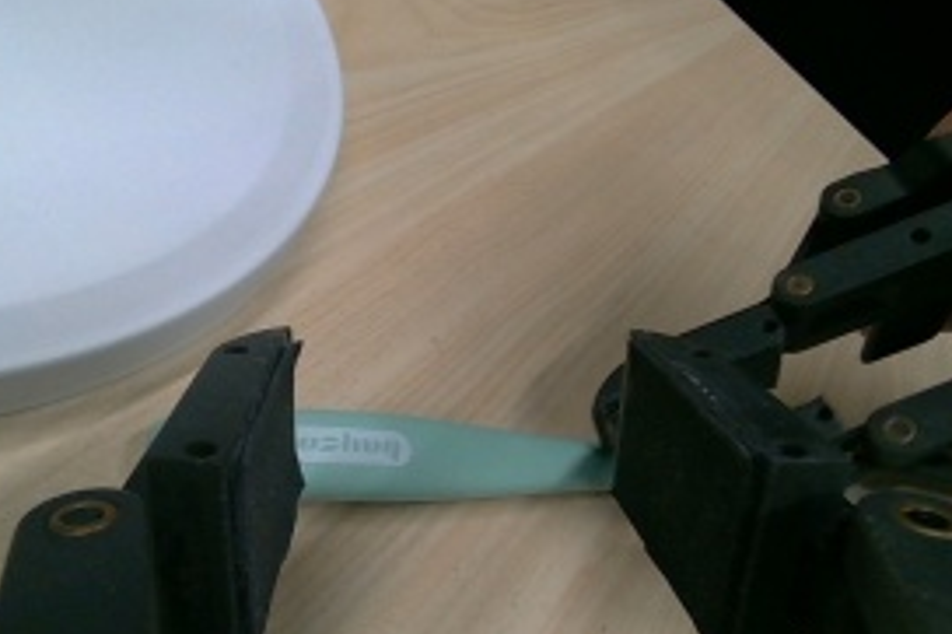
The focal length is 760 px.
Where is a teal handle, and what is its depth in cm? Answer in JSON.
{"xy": [376, 453], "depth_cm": 13.9}
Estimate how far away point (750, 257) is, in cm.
26.8
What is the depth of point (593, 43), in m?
0.298
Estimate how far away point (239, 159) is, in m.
0.159
